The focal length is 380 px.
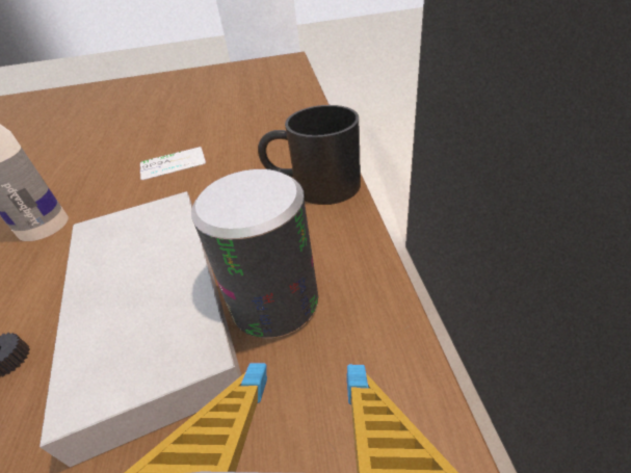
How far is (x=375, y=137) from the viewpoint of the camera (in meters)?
2.017

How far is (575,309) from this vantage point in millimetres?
536

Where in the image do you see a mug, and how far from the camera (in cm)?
[320, 155], 37.6 cm

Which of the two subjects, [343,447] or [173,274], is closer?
[343,447]

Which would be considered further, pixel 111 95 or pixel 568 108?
pixel 111 95

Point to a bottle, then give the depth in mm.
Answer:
[19, 188], 388 mm

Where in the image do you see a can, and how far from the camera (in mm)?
(259,250), 229 mm

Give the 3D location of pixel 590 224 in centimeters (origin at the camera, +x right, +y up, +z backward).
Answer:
(35.6, 1.6, -48.1)

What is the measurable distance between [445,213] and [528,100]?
0.410 metres

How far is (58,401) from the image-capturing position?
0.233 m

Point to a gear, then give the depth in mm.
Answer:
(5, 355), 288 mm

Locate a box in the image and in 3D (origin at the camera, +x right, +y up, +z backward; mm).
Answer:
(134, 332), at (-128, -68, -268)

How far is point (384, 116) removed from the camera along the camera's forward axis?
2201 mm

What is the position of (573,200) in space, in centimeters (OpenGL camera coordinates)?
(34.9, 4.9, -50.5)

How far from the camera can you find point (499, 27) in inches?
23.66

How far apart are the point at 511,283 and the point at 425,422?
546mm

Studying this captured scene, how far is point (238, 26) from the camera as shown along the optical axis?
1.858 meters

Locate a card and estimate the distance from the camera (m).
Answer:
[172, 163], 0.524 m

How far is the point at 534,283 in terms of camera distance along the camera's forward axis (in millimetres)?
622

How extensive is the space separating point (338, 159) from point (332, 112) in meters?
0.072

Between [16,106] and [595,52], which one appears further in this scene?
[16,106]

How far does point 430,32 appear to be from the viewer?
0.852 metres

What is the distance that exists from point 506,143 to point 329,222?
1.373 ft
